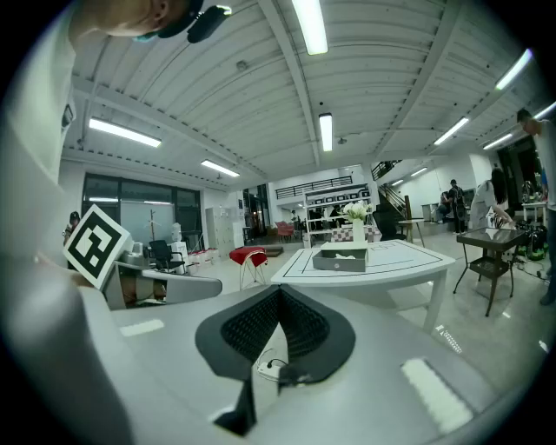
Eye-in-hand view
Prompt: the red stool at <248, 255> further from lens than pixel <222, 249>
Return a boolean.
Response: False

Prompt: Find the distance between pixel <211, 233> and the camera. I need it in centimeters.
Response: Roughly 419.0 centimeters.

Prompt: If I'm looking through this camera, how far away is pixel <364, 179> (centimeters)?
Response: Its depth is about 333.5 centimeters.

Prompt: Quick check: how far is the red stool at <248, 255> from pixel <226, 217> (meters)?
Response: I'd say 3.279 meters.

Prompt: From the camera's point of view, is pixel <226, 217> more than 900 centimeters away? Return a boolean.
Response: False

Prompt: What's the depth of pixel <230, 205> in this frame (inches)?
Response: 197.6 inches.

